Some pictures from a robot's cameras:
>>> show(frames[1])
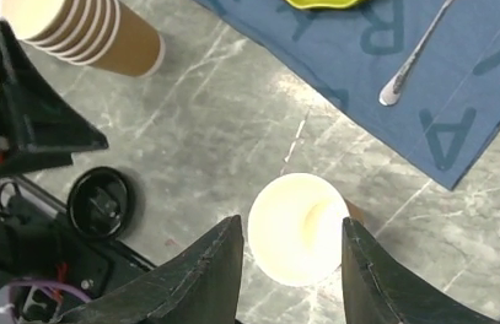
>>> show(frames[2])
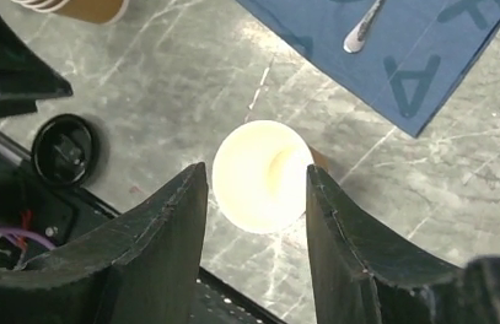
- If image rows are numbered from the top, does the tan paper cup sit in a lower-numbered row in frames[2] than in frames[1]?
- Yes.
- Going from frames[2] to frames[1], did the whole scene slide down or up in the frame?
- Down.
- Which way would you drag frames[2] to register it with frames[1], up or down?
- Down.
